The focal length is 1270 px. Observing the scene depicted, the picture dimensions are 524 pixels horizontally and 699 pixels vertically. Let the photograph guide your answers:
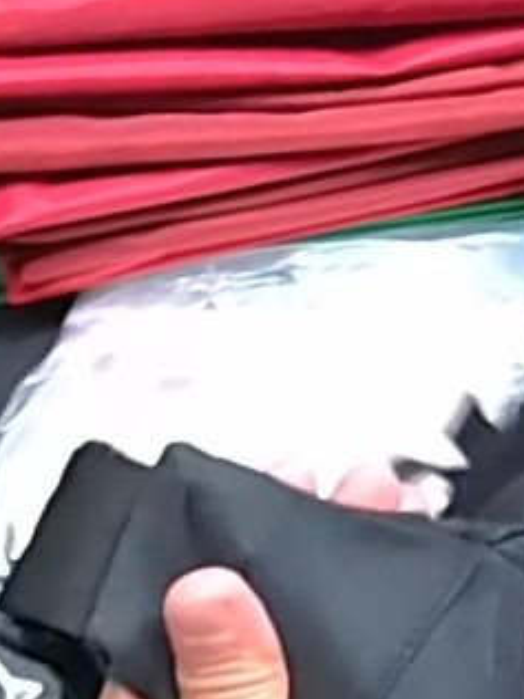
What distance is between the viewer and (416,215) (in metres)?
0.660

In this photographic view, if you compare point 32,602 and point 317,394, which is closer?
point 32,602

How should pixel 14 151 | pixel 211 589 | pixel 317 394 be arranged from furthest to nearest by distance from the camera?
pixel 317 394 > pixel 14 151 > pixel 211 589

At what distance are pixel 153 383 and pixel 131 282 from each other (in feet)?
0.180

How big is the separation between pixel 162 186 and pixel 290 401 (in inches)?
4.78

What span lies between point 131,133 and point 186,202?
0.149 feet

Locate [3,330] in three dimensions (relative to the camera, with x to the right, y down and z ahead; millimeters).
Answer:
(-129, -11, 654)

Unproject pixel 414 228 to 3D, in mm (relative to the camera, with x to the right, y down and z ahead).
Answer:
(80, -63, 664)

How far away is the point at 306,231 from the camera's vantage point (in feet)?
2.113

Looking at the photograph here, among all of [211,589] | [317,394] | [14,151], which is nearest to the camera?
[211,589]

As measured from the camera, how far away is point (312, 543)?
267 millimetres

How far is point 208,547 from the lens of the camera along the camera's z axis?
269 millimetres

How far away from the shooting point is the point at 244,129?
60.2 cm

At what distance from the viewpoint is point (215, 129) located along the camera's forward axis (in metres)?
0.599

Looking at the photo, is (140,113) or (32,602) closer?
(32,602)

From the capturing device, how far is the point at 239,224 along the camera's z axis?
2.064ft

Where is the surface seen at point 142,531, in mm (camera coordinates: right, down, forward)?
(-24, 37, 273)

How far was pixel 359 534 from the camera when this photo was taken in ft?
0.882

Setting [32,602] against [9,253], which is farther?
[9,253]

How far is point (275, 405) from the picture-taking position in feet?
2.056

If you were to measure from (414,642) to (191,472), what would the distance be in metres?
0.058

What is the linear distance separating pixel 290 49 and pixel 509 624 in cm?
37.1

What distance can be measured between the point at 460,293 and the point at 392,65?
0.124m
